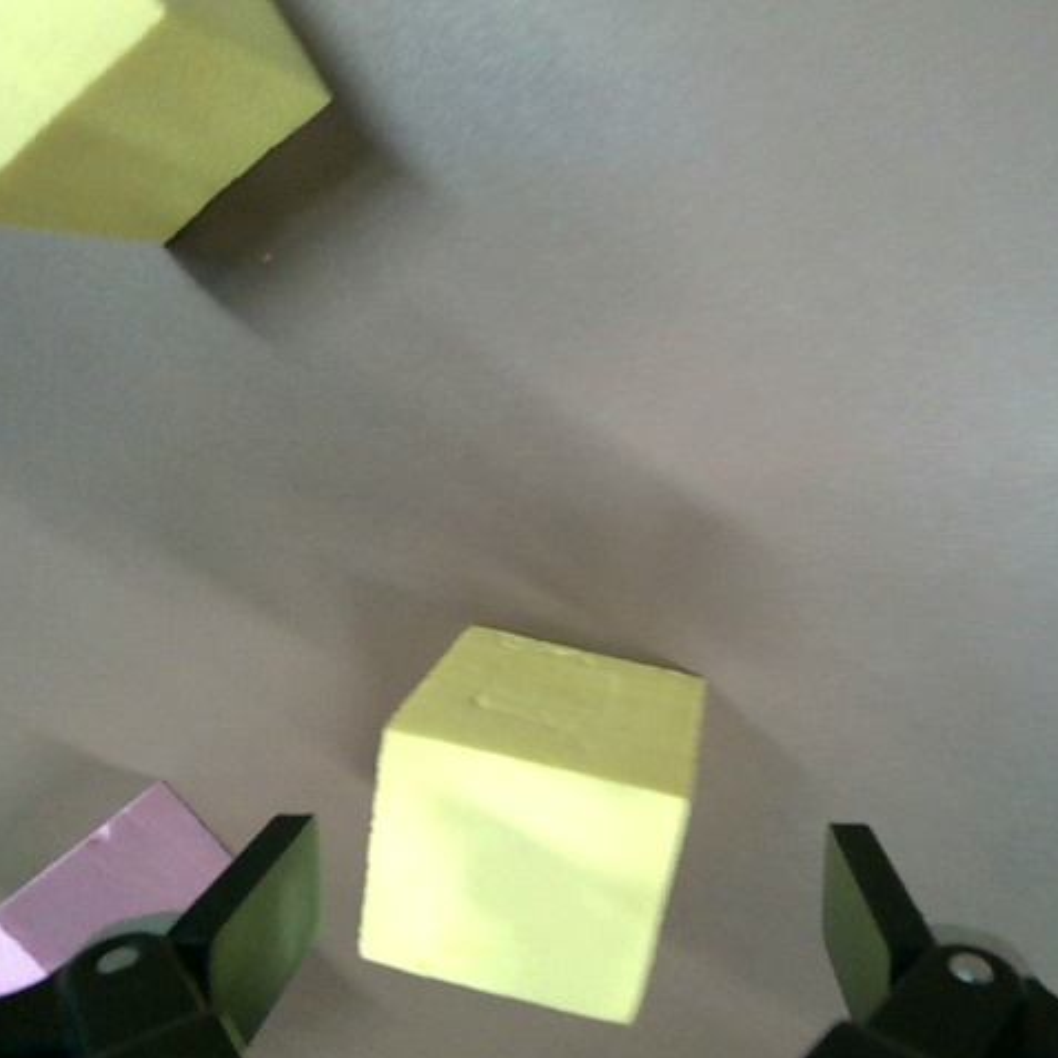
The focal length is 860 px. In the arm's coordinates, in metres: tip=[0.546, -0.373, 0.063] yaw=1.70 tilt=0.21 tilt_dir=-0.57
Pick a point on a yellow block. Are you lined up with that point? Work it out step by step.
Yellow block: pixel (535, 759)
Spot straight below the gripper: (583, 838)
Gap right in the image ~ -0.009 m
Gap up in the image ~ 0.016 m
Image right, in the arm's axes = (cos(yaw), sin(yaw)) = (cos(1.70), sin(1.70)) = (-0.129, 0.992)
Image up, in the arm's axes = (-sin(yaw), cos(yaw)) = (-0.992, -0.129)
Move = gap right * image right + gap up * image up = -0.009 * (-0.129, 0.992) + 0.016 * (-0.992, -0.129) = (-0.015, -0.011) m
New position = tip + move = (0.546, -0.373) + (-0.015, -0.011) = (0.531, -0.384) m
Distance to move = sqrt((-0.015)**2 + (-0.011)**2) = 0.019 m
Lined up (within 0.02 m)? 0.019 < 0.02, so yes
